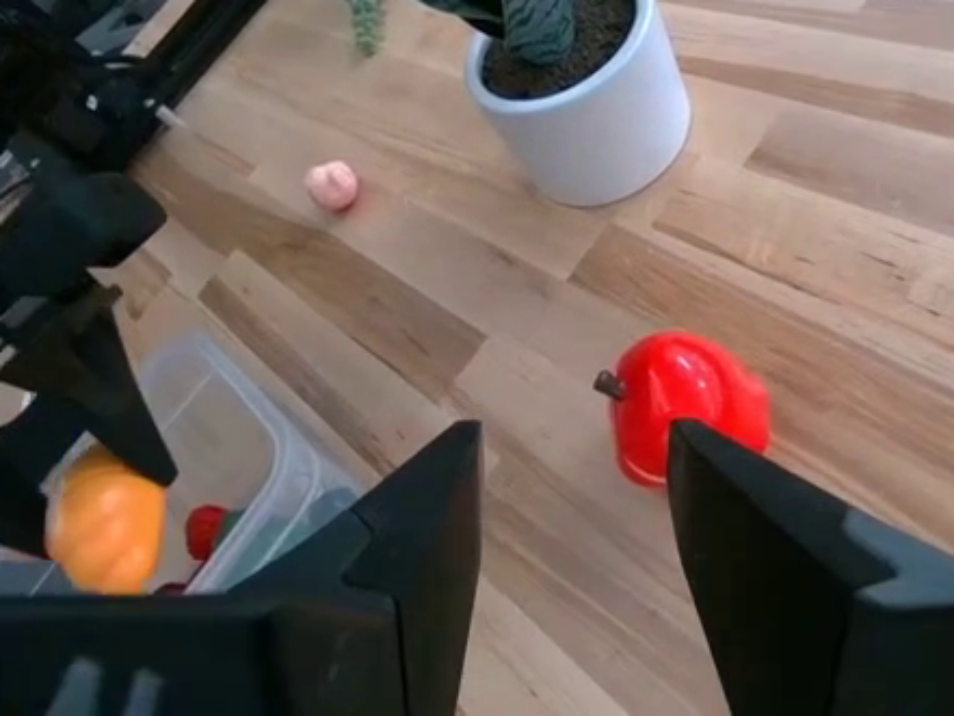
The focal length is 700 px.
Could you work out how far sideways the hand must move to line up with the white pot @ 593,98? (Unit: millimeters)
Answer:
Approximately 23 mm right.
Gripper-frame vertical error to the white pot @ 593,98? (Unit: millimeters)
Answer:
It's 43 mm up.
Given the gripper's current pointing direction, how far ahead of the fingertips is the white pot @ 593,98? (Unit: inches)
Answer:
Looks like 8.9 in.
